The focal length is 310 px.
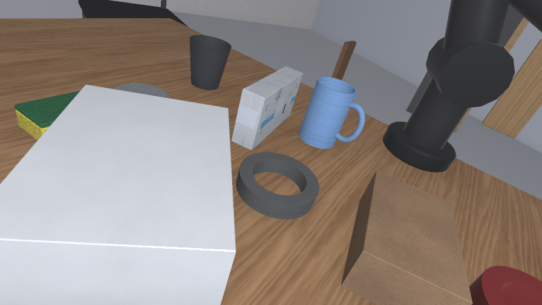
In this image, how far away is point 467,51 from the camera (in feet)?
1.60

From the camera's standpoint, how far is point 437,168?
587 mm

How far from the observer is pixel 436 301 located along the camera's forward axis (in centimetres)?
29.3

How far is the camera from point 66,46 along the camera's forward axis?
2.115 feet

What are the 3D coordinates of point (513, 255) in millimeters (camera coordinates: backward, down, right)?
(-449, 147, 347)

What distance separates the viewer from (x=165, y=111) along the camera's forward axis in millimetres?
371

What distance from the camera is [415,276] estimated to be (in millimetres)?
289

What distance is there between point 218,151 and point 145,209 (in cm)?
10.7

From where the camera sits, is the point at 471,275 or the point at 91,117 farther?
the point at 471,275

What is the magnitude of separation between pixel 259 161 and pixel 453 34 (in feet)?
1.26

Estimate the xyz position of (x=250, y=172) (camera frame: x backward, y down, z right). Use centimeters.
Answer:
(-41.3, 2.6, -2.7)

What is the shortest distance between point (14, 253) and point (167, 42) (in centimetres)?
71.9

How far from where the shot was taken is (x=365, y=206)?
0.39m

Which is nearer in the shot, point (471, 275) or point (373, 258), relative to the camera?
point (373, 258)

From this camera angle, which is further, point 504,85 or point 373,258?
point 504,85

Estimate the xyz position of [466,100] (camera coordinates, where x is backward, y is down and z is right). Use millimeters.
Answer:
(-523, -86, 327)

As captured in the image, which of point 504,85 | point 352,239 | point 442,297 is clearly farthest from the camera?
point 504,85

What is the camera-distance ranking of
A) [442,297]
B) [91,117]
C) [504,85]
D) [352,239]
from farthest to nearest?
[504,85] > [352,239] > [91,117] > [442,297]

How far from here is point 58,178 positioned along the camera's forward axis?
0.25 metres

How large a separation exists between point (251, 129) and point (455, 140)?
2.52 m

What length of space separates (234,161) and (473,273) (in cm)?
34.8

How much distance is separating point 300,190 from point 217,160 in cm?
16.7

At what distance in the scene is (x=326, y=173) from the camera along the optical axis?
0.50 meters
